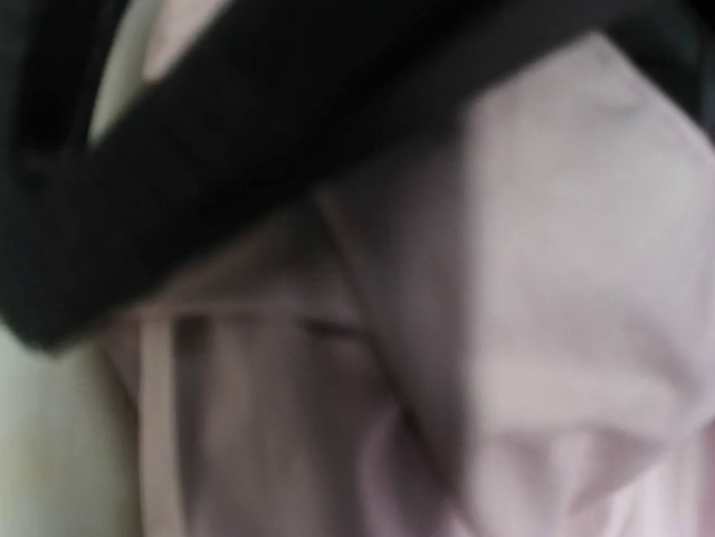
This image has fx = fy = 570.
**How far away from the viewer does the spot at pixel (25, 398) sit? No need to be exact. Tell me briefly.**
The range from the camera to the spot at pixel (25, 398) is 3 inches.

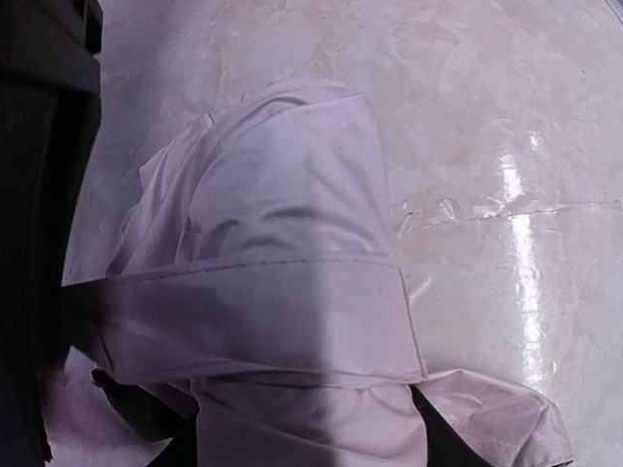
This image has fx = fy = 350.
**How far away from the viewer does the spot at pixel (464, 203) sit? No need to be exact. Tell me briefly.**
The range from the camera to the spot at pixel (464, 203) is 4 inches.

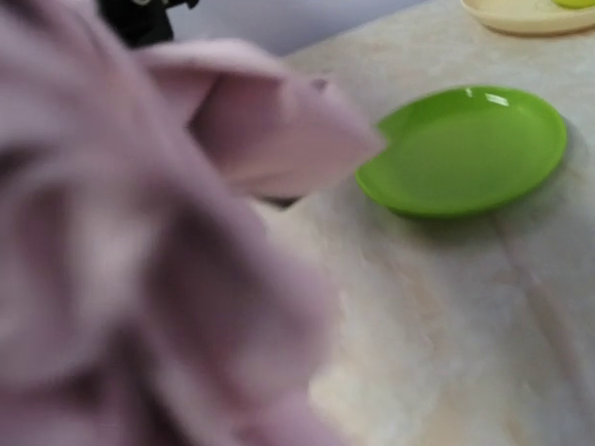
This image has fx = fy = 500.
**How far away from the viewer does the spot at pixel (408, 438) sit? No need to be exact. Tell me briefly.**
The range from the camera to the spot at pixel (408, 438) is 9 inches.

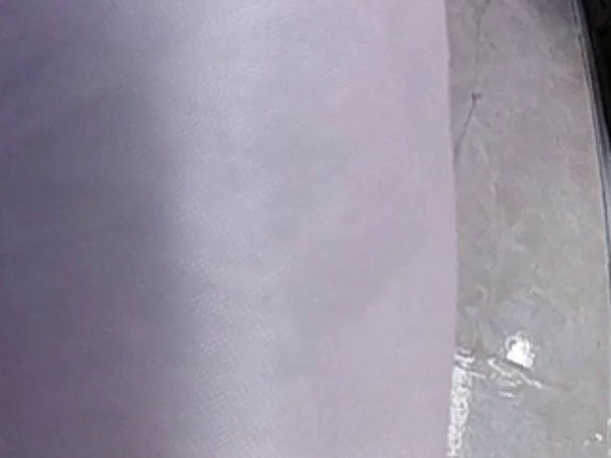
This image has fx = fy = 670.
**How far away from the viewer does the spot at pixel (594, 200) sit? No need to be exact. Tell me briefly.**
The range from the camera to the spot at pixel (594, 200) is 16 inches.

